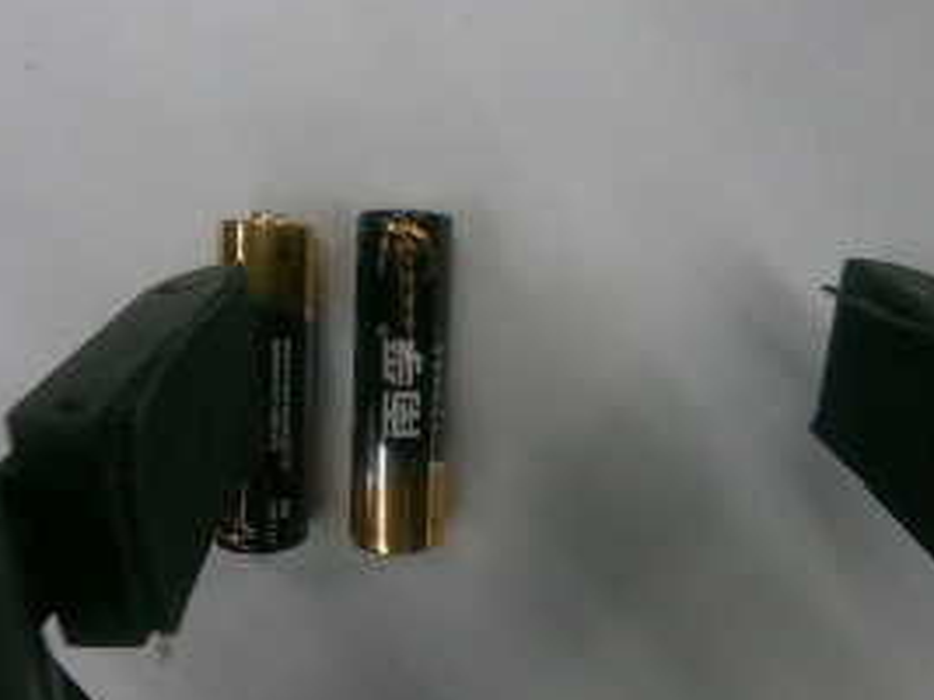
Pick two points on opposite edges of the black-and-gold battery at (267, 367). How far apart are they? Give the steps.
True size ≈ 4.9 cm
Opposite edges: (266, 551), (269, 215)
Size in the image = √((269 - 266)² + (551 - 215)²) = 336 px
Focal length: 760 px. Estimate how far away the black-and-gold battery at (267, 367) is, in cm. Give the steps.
Distance = focal length · true size / size in the image = 760 · 4.9 / 336 = 11.1 cm
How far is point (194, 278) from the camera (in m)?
0.092
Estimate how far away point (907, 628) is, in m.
0.112
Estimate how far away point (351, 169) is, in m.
0.120
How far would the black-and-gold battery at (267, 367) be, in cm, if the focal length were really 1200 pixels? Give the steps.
Distance = focal length · true size / size in the image = 1200 · 4.9 / 336 = 17.5 cm
